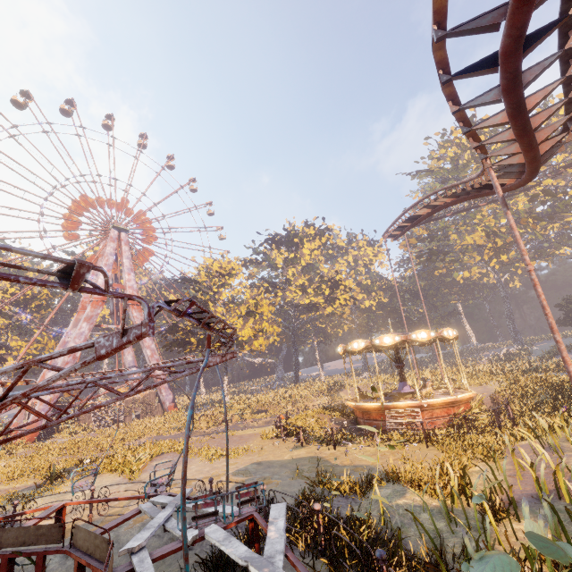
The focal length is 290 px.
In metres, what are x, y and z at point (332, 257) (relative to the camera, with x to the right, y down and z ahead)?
(11.48, -6.89, 70.00)

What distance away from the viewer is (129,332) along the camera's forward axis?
201cm

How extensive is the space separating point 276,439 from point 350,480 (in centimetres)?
884

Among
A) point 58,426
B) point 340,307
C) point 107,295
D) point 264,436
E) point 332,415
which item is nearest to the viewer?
point 107,295

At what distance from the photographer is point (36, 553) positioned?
216 inches

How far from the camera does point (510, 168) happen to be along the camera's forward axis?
9719mm

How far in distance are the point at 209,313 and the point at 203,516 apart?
3.31 metres

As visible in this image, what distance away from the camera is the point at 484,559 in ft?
8.95

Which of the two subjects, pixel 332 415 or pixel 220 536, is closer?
pixel 220 536

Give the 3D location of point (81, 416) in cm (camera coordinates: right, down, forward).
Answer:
(-2350, 1506, 3291)

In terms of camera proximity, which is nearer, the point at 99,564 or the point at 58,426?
the point at 99,564

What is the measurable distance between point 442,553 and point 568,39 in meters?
10.7

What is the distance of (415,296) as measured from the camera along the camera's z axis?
55.6 metres

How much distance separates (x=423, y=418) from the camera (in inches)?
612

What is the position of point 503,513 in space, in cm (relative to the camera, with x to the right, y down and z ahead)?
(503, 526, 661)

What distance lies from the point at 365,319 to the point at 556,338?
68.7 metres

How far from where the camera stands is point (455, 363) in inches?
1961

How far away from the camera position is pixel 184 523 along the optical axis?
76.9 inches

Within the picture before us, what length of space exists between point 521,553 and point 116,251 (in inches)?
2010

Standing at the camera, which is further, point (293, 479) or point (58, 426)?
point (58, 426)

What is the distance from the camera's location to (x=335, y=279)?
157 feet

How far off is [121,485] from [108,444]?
13460mm

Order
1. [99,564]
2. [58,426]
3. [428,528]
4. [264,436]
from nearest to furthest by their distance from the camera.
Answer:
[99,564] → [428,528] → [264,436] → [58,426]
